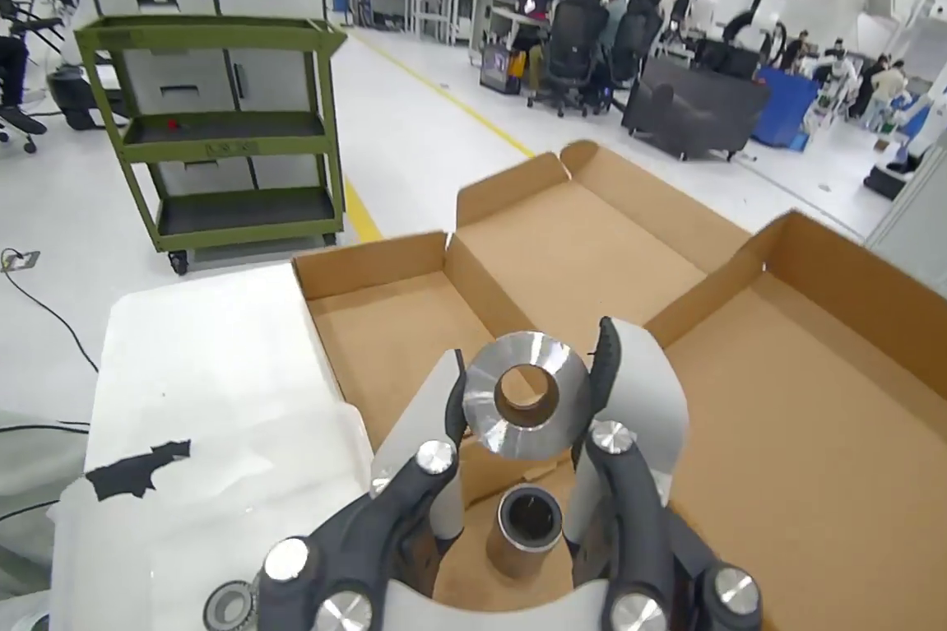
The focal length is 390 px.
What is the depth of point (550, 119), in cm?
318.5
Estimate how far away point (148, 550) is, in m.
0.296
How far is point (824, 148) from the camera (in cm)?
401.7
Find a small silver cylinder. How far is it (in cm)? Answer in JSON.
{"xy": [527, 526], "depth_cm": 30.1}
